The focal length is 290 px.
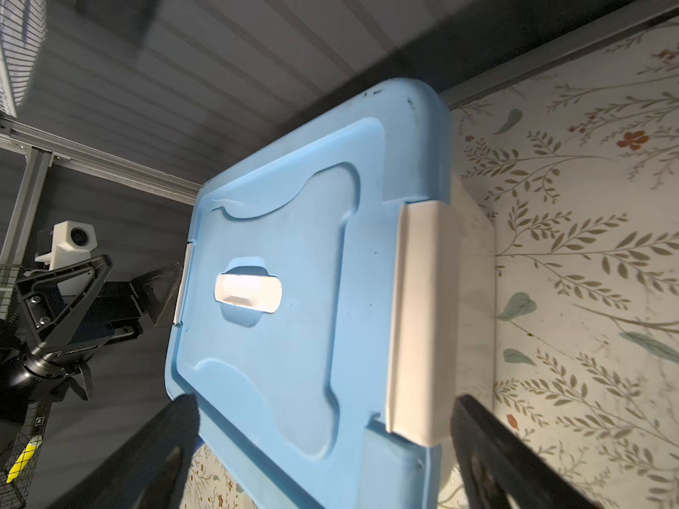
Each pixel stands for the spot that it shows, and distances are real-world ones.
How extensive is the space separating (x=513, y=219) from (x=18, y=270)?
833 millimetres

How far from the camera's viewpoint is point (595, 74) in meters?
0.244

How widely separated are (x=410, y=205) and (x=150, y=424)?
0.120 m

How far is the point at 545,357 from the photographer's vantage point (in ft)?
0.772

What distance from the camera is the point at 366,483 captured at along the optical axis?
123mm

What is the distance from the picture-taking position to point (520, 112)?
0.916 feet

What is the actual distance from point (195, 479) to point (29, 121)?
29.87 inches

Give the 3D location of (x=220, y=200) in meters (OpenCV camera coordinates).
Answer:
(-0.132, -0.056, 0.307)

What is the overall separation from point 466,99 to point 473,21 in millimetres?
70

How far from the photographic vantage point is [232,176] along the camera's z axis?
279 mm

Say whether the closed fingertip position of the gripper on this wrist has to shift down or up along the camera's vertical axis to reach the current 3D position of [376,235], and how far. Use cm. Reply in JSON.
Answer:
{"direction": "up", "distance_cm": 5.8}

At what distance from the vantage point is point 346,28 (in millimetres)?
294

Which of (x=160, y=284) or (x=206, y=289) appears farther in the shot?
(x=160, y=284)

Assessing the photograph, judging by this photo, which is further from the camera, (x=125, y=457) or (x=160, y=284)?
(x=160, y=284)

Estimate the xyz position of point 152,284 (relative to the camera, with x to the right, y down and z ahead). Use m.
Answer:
(-0.237, 0.035, 0.350)

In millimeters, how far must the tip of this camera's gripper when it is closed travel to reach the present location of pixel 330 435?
61

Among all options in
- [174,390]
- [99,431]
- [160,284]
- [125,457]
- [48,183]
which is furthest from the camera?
[99,431]

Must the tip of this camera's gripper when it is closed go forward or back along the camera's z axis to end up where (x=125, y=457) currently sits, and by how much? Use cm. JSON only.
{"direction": "back", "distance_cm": 3.1}

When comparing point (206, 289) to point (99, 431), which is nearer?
point (206, 289)

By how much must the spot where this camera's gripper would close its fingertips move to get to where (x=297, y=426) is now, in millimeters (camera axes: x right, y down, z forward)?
(-18, 42, 67)

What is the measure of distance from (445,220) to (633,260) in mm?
179

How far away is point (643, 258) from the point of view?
20.7 centimetres

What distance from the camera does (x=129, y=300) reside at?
344mm

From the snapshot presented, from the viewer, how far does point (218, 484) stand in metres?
0.543

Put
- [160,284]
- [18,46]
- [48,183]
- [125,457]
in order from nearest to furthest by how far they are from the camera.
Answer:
[125,457] → [18,46] → [160,284] → [48,183]

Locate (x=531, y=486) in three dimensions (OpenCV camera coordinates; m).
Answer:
(0.041, 0.046, 0.064)

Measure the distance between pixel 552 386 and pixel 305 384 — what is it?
195 millimetres
